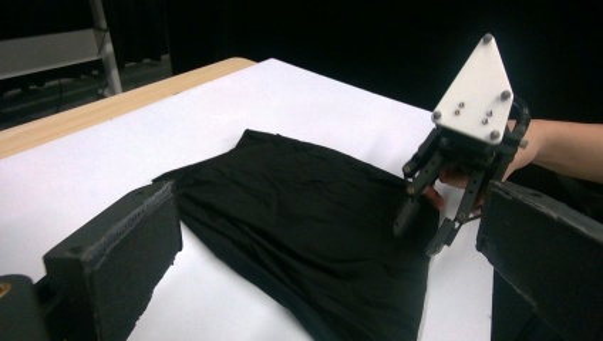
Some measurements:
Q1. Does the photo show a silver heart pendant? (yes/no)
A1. no

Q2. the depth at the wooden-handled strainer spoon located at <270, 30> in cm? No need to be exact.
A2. not visible

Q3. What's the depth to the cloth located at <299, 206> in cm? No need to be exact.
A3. 32 cm

